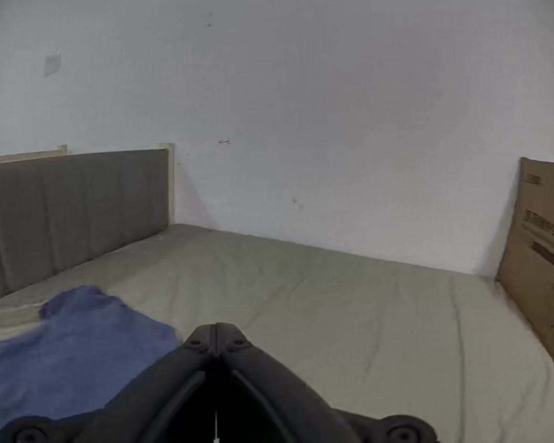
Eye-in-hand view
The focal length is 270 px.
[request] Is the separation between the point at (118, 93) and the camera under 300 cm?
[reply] Yes.
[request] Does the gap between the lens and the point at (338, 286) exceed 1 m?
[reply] No.
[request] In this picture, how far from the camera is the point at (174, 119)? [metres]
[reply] The point at (174, 119) sits about 1.117 m away.
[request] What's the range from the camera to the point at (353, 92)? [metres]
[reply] Depth: 0.925 m.
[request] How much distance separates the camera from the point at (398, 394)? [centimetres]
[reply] It's 40.5 cm away.
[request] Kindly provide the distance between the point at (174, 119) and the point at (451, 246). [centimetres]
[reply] roughly 130.5 cm
